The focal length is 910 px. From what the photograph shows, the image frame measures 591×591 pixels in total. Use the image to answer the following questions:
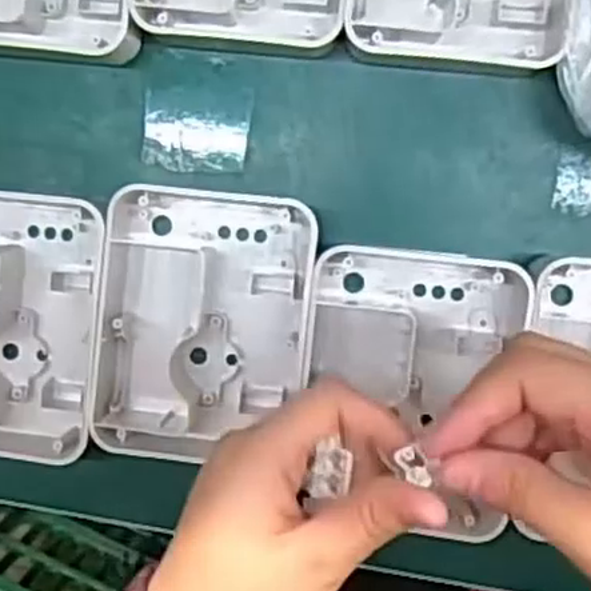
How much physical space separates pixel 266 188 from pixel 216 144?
0.03 m

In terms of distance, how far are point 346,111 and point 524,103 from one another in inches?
3.30

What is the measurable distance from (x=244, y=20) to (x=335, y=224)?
0.11m

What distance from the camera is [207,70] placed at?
17.51 inches

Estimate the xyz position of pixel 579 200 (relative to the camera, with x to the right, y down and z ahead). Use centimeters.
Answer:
(13.5, -4.6, 44.5)

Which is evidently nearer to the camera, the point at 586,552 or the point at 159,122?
the point at 586,552

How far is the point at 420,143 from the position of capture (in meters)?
0.45

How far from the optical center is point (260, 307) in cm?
45.1

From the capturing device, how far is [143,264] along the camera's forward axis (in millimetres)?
452

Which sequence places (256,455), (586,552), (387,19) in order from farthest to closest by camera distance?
(387,19), (256,455), (586,552)

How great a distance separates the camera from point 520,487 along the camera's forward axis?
0.910 feet

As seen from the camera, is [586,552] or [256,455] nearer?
[586,552]

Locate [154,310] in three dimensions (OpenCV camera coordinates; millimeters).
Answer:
(-71, 7, 455)

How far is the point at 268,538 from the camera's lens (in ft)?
0.95

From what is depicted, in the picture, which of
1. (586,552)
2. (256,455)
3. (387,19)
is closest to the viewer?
(586,552)

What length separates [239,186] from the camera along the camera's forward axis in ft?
1.48

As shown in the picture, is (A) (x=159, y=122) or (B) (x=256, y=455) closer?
(B) (x=256, y=455)

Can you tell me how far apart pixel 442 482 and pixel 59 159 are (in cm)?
28.2

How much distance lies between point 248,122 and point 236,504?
0.22m

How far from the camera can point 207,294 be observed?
0.45 m

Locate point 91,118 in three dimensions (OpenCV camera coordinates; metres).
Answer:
(-0.105, -0.091, 0.457)

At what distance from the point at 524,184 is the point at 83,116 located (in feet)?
0.73

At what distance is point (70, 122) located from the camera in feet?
1.52
